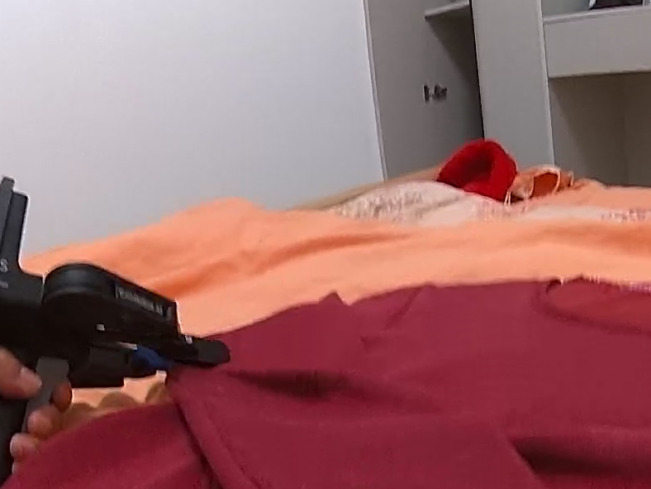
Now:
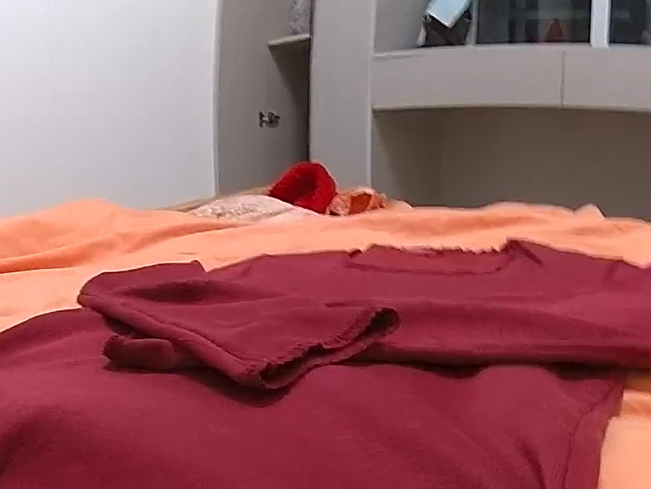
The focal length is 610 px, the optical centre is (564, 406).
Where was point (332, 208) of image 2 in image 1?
[512, 192]
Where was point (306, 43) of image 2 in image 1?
[466, 11]
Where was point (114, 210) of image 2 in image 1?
[245, 216]
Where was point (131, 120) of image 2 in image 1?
[280, 104]
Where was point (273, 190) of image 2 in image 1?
[442, 173]
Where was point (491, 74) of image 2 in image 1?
out of view
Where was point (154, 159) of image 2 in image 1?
[310, 142]
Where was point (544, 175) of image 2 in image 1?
out of view
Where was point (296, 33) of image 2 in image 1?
[455, 1]
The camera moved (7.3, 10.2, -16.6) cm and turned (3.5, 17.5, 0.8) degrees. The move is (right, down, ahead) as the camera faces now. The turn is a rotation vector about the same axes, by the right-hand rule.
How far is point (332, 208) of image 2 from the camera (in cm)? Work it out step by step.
Same point in image 1: (512, 192)
Lens distortion: too large to triangulate
Depth ≈ 150.4 cm
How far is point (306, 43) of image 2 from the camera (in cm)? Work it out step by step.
Same point in image 1: (466, 11)
Lens distortion: too large to triangulate
Depth ≈ 212.7 cm
